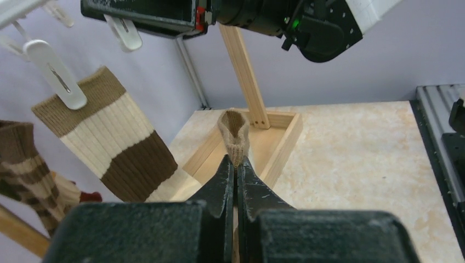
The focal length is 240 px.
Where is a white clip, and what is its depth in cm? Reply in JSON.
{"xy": [123, 27], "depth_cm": 19.2}
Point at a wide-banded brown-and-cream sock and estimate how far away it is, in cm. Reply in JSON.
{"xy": [99, 131], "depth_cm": 20.0}
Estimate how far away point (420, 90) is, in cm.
66.2
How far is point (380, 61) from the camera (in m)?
0.67
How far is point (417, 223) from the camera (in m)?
0.40
